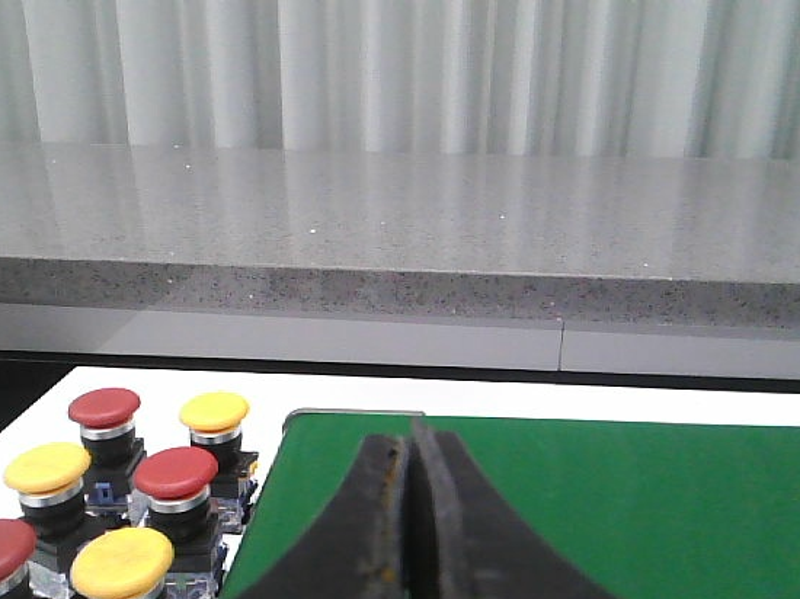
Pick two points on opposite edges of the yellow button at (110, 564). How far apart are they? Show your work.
Physical span ≈ 3.7 cm
Edges: (73, 564), (169, 564)
Apparent span = 169 - 73 = 96 px
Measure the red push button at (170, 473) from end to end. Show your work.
Physical span ≈ 3.7 cm
Edges: (136, 473), (216, 473)
Apparent span = 216 - 136 = 80 px
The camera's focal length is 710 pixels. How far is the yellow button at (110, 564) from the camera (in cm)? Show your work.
Depth = focal length × physical span / apparent span = 710 × 3.7 / 96 = 27.4 cm
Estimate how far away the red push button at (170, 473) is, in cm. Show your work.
Depth = focal length × physical span / apparent span = 710 × 3.7 / 80 = 32.8 cm
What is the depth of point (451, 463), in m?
0.108
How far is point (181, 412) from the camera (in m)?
0.396
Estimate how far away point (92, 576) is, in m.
0.279
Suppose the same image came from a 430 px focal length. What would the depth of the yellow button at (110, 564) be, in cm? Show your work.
Depth = focal length × physical span / apparent span = 430 × 3.7 / 96 = 16.6 cm
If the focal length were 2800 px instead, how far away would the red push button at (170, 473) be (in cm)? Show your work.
Depth = focal length × physical span / apparent span = 2800 × 3.7 / 80 = 129.5 cm
